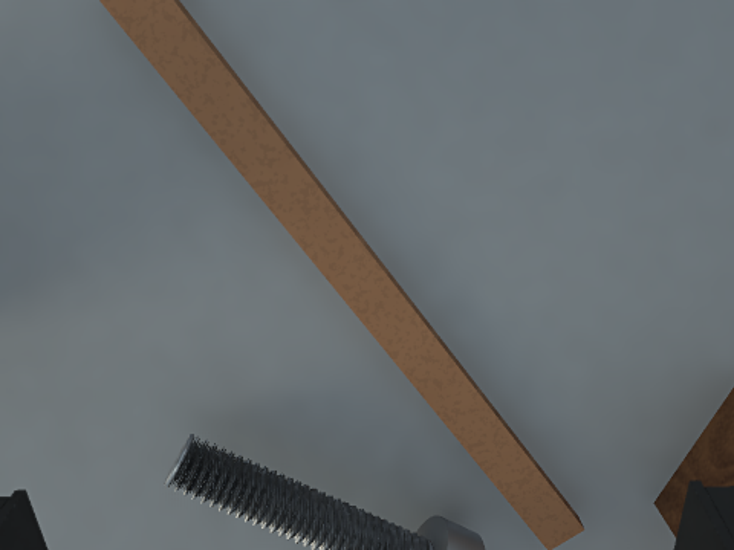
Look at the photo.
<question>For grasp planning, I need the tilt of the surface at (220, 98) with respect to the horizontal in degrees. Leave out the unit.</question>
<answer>0</answer>
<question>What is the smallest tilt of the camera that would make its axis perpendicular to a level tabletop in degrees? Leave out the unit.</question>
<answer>19</answer>
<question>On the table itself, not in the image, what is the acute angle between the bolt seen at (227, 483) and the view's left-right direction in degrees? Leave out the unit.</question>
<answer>30</answer>
